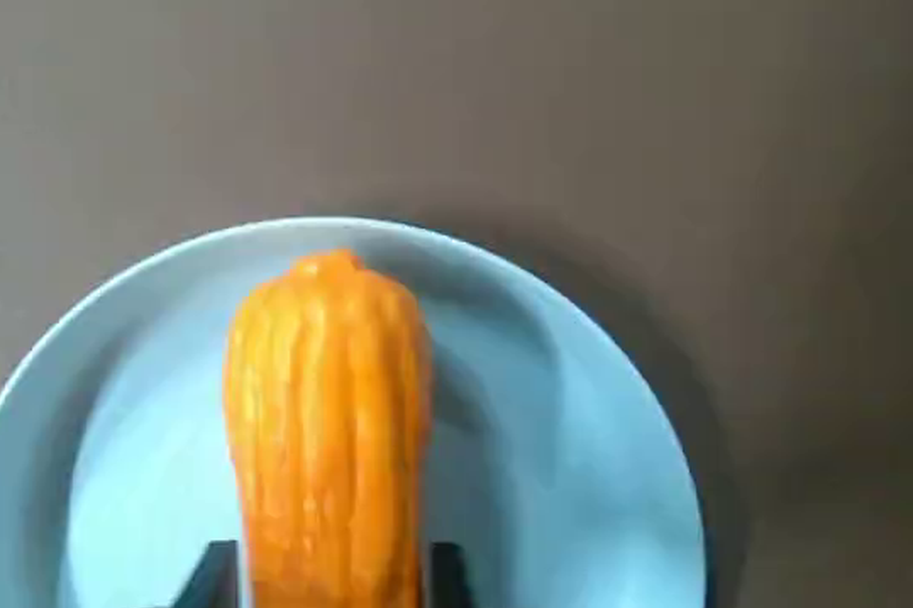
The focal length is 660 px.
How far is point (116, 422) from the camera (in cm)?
16.9
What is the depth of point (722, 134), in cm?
16.1
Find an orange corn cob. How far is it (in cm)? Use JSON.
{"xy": [331, 439], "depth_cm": 12.1}
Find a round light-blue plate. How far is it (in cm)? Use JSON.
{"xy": [573, 491], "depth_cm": 17.1}
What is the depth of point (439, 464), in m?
0.172
